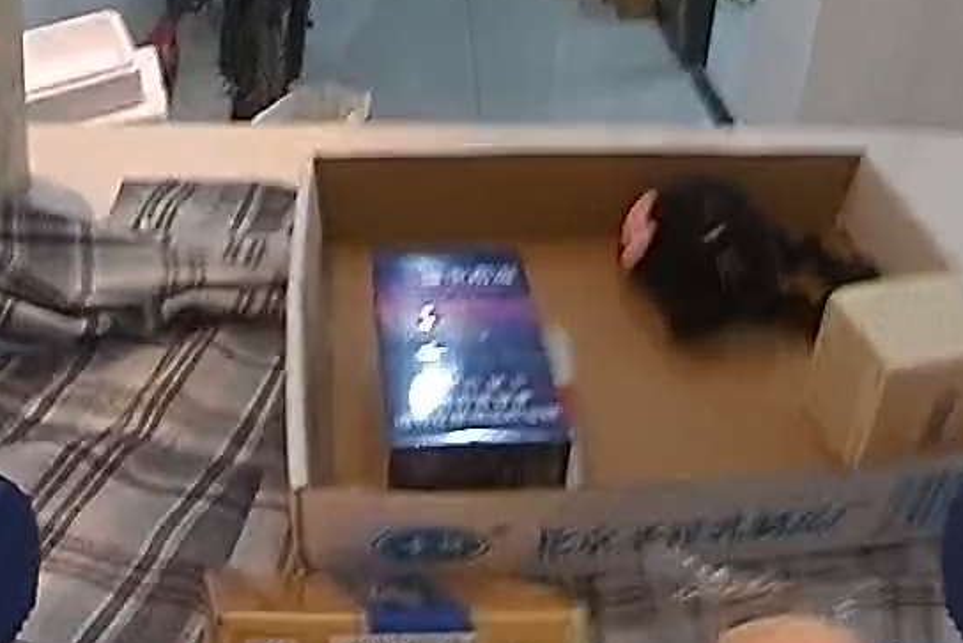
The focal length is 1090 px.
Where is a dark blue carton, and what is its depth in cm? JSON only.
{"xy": [477, 410], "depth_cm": 29.3}
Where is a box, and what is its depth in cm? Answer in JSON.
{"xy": [280, 635], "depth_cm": 21.8}
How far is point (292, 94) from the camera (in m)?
1.788
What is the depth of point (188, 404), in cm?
35.4
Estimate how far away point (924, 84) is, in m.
1.645
